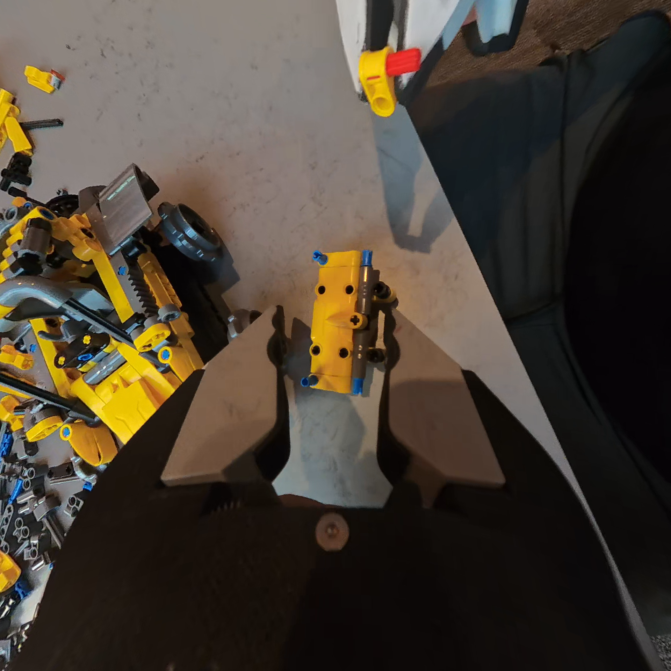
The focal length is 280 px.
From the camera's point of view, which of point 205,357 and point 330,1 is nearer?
point 205,357

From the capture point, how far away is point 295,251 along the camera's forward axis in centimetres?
17.5

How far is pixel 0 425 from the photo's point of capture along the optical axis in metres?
0.22

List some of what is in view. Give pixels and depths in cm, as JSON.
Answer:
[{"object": "table", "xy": [217, 108], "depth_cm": 19.9}, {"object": "yellow brick block", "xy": [336, 323], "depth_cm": 14.1}, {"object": "yellow-and-black model vehicle", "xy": [108, 308], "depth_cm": 14.5}]

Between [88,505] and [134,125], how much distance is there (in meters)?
0.27

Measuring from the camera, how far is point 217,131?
197 millimetres

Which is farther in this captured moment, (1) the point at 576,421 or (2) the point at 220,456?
(1) the point at 576,421

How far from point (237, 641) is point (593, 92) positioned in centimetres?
35.0

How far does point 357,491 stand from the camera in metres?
0.15

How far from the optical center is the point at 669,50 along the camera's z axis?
0.20 meters

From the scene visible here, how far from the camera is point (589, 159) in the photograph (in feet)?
0.69

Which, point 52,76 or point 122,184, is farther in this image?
point 52,76

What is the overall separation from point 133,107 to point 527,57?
1.10 m

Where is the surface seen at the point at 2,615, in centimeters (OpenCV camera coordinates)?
(-22.7, 19.1, 19.2)

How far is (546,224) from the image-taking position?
0.738ft

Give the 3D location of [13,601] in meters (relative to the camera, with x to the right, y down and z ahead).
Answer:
(-0.218, 0.180, 0.191)

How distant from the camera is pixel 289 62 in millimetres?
189

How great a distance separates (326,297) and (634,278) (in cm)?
18.3
